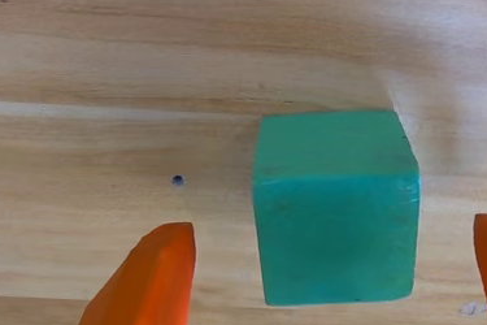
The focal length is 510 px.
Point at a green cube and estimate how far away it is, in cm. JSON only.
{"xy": [337, 207], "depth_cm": 12.3}
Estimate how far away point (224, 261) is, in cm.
18.3
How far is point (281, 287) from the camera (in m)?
0.136
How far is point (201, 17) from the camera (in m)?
0.138
